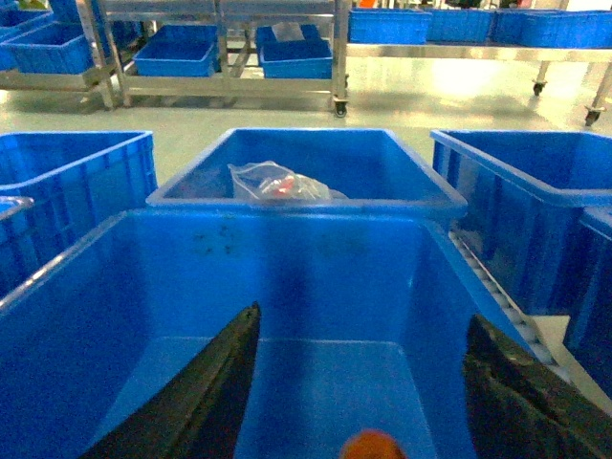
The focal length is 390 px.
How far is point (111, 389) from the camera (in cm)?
36.5
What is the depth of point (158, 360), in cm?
41.7
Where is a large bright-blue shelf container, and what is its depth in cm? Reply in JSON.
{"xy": [589, 329], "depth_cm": 41.6}
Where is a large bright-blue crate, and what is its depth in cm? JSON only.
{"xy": [163, 262], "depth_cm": 40.8}
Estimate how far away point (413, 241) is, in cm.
39.6
